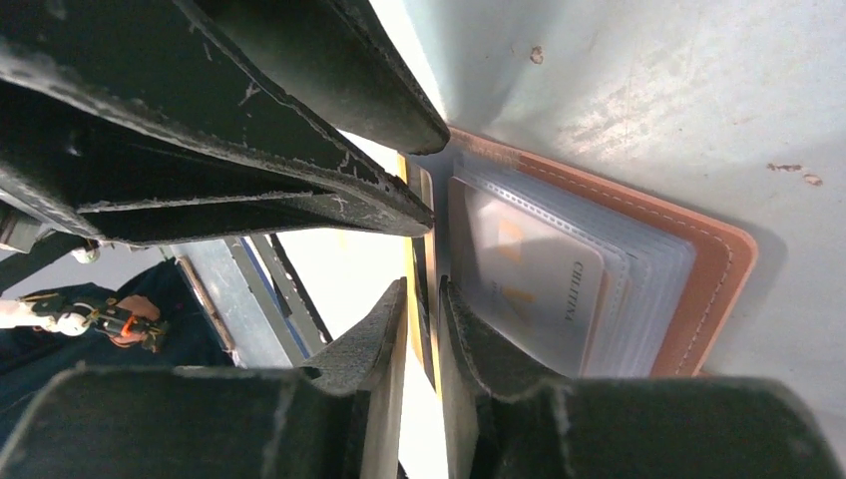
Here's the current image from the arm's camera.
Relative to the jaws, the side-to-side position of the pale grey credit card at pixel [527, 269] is 2.8 cm right.
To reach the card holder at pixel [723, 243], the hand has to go right.
